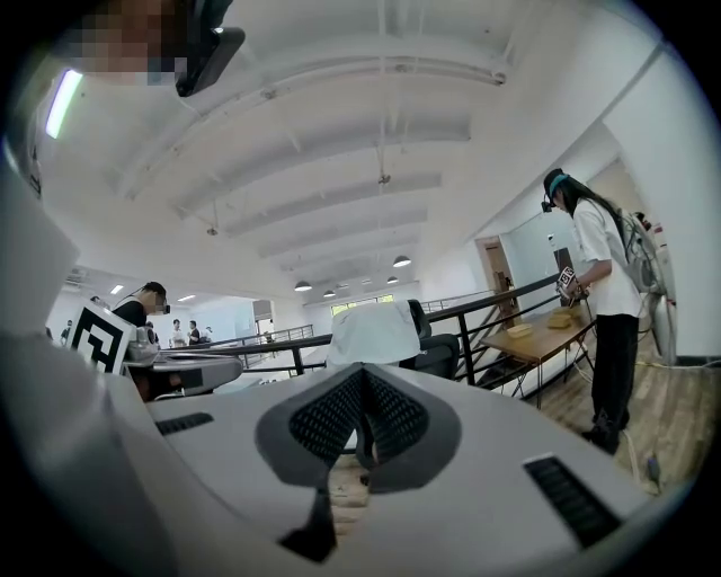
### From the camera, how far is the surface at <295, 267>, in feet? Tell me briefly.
22.1 feet or so.

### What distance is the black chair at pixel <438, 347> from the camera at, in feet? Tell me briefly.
Around 1.9 feet.

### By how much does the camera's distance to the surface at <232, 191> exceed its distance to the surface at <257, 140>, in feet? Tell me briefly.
2.1 feet.

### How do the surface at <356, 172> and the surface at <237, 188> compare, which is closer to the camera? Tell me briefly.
The surface at <237, 188> is in front.

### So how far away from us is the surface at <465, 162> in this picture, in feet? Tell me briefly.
Maybe 8.6 feet.

